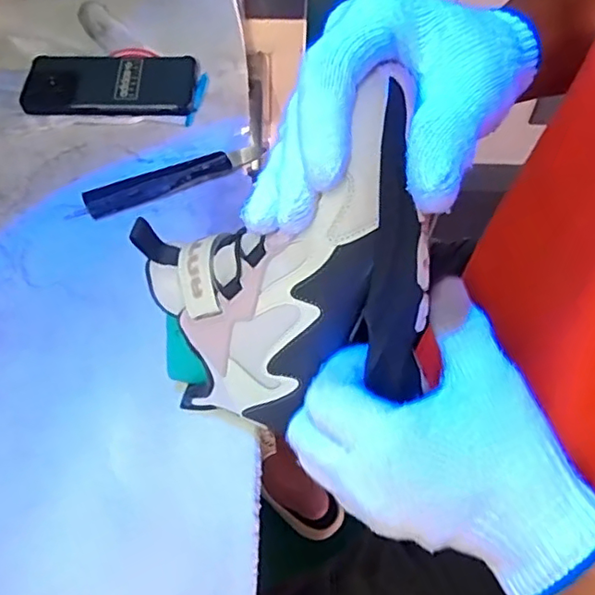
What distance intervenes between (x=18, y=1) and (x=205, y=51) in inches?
7.99

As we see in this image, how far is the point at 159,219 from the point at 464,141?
1.015ft

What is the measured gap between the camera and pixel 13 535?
332 millimetres

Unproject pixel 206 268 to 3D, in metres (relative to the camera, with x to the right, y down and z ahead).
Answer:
(-0.050, -0.016, 0.319)

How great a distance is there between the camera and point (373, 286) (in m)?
0.281

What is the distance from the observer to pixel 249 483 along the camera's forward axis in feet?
1.179

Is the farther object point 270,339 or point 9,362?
point 9,362

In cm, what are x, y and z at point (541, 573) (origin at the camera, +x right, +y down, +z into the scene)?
(11.5, 13.0, 27.1)

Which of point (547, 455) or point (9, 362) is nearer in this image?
point (547, 455)

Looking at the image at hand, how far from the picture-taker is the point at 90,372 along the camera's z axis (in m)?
0.400

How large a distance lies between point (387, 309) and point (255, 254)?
0.241ft

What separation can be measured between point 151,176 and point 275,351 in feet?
0.853

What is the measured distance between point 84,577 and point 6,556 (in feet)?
0.155

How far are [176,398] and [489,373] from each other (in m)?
0.206

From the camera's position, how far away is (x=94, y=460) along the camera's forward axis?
0.362 m

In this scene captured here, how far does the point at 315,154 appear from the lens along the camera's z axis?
9.67 inches

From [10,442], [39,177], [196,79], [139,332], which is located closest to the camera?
[10,442]

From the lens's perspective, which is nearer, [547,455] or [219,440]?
[547,455]

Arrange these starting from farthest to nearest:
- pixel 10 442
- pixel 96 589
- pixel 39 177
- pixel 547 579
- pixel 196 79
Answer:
pixel 196 79 → pixel 39 177 → pixel 10 442 → pixel 96 589 → pixel 547 579

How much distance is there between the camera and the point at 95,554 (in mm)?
328

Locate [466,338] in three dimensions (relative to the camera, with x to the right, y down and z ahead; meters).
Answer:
(0.087, 0.021, 0.297)

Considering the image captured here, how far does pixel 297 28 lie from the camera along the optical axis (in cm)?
65.9

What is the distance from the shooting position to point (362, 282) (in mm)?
282
